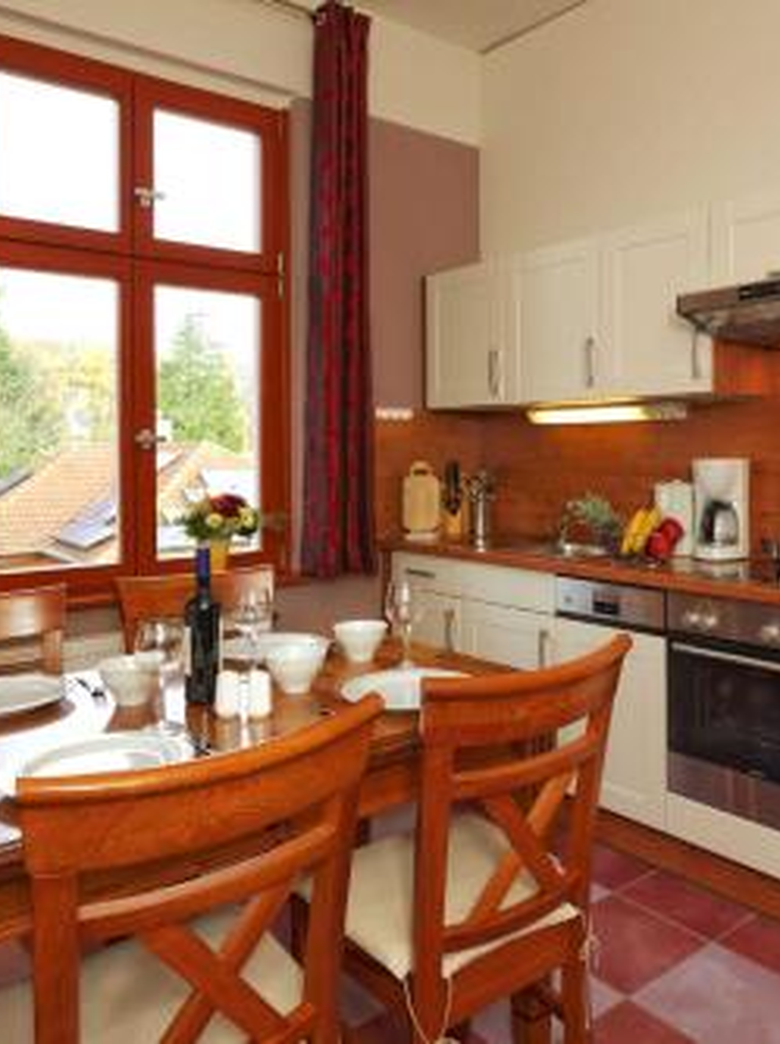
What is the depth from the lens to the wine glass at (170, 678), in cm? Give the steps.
Edge pixels: (160, 618), (160, 729)
Physical size across the view ≈ 22.2 cm
Apparent size = 729 − 618 = 111 px
Focal length ≈ 920 px
Distance from the camera = focal length × physical size / apparent size = 920 × 22.2 / 111 = 184.0 cm
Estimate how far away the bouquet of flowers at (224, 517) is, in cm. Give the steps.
Edge pixels: (177, 521), (259, 511)
Physical size across the view ≈ 24.3 cm
Apparent size = √((259 − 177)² + (521 − 511)²) = 83 px
Distance from the camera = focal length × physical size / apparent size = 920 × 24.3 / 83 = 269.3 cm
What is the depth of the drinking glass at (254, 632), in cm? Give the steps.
Edge pixels: (254, 587), (254, 667)
Physical size across the view ≈ 17.7 cm
Apparent size = 667 − 587 = 80 px
Distance from the camera = focal length × physical size / apparent size = 920 × 17.7 / 80 = 203.6 cm
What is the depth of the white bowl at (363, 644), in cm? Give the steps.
Edge pixels: (332, 631), (387, 631)
Physical size across the view ≈ 12.6 cm
Apparent size = 387 − 332 = 55 px
Distance from the camera = focal length × physical size / apparent size = 920 × 12.6 / 55 = 210.8 cm
